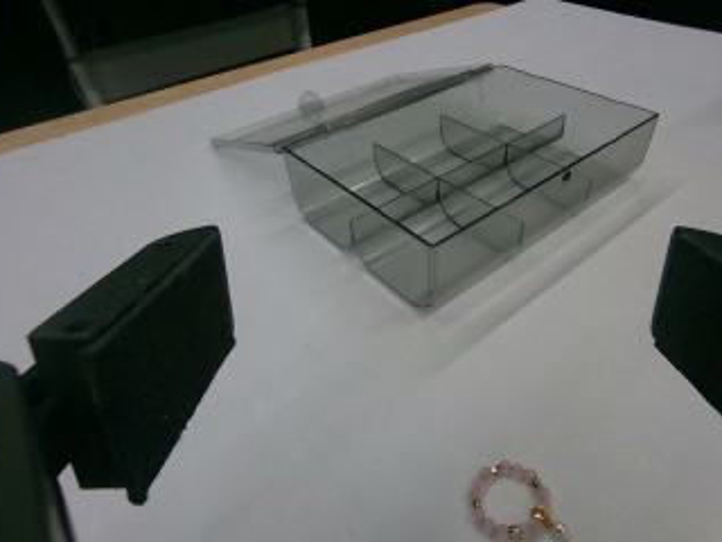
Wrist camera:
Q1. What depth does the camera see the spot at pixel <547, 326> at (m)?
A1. Approx. 0.220 meters.

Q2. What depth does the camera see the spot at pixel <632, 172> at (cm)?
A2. Approx. 30.8 centimeters.

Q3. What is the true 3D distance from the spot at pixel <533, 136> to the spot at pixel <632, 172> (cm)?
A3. Approx. 7.1 centimeters.

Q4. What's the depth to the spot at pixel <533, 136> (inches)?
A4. Approx. 12.2 inches.

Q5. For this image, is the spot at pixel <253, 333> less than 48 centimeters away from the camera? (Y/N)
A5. Y.

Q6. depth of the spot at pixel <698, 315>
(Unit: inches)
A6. Approx. 3.2 inches.

